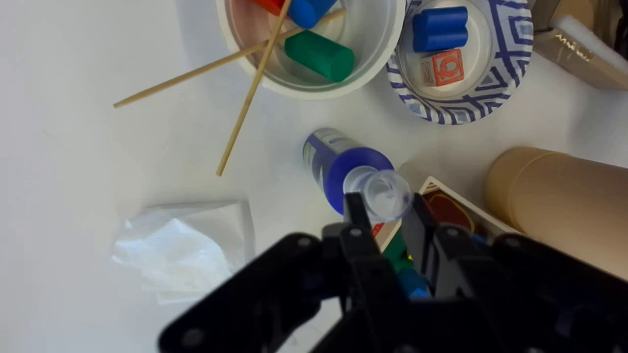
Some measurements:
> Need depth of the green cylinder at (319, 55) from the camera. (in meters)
0.307 meters, roughly.
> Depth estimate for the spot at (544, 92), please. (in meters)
It's 0.414 meters away.
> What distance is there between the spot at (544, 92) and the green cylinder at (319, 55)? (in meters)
That's roughly 0.281 meters.
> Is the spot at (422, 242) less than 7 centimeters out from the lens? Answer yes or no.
No
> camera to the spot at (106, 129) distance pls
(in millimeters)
Close to 347 millimeters.
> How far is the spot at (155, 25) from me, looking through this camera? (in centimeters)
The camera is 33.3 centimeters from the spot at (155, 25).
